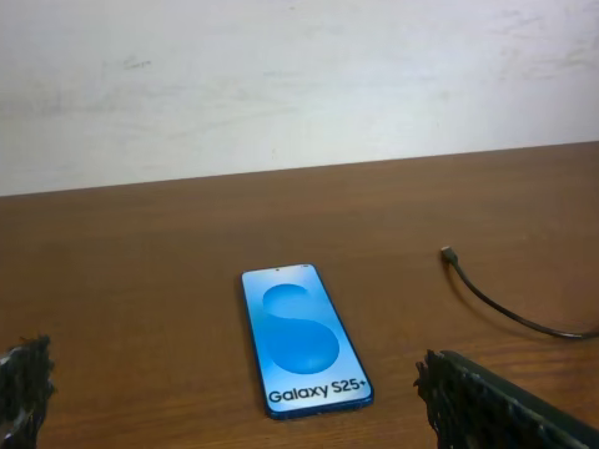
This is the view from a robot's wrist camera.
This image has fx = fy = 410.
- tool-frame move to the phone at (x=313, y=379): right 0.051 meters, down 0.158 meters, forward 0.144 meters
